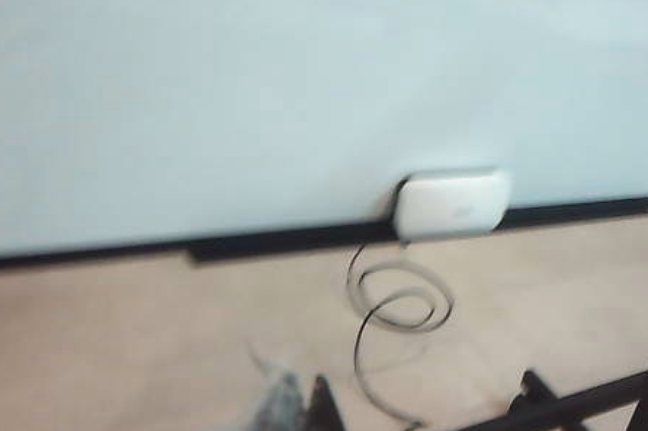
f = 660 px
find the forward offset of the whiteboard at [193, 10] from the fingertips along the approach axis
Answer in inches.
16.0 in
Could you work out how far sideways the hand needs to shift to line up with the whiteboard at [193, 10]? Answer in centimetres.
Left by 12.1 cm
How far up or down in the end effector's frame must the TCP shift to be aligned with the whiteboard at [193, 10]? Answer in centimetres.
Down by 7.6 cm
